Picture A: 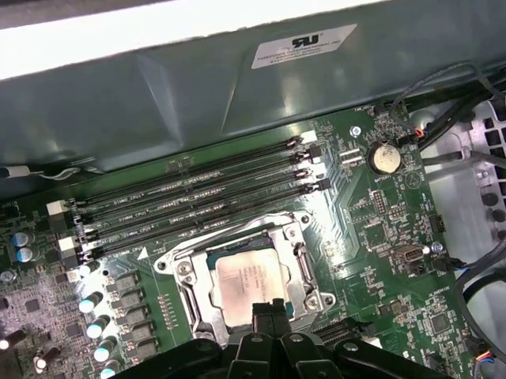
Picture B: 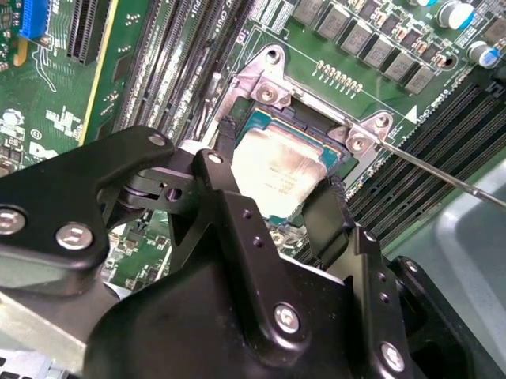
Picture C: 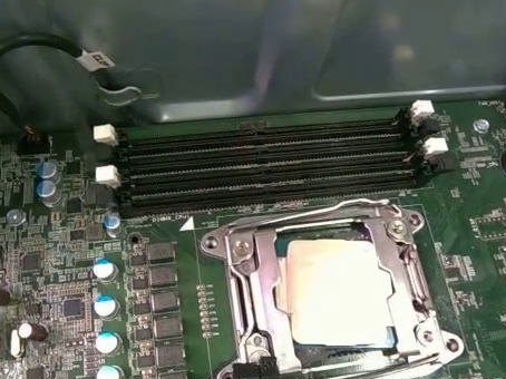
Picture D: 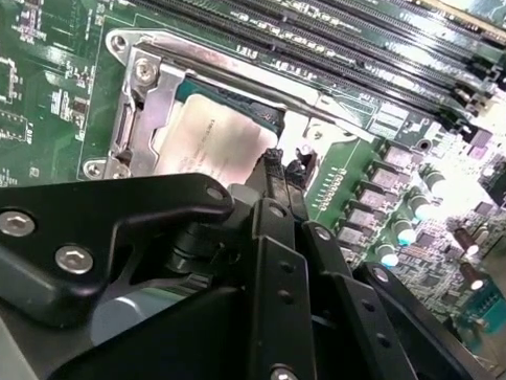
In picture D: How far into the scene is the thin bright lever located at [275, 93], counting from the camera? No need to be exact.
16 centimeters
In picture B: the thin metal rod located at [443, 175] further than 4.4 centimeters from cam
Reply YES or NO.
YES
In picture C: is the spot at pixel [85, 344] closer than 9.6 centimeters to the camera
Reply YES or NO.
NO
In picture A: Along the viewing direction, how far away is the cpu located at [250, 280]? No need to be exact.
19 centimeters
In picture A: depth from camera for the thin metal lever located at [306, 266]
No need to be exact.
20 centimeters
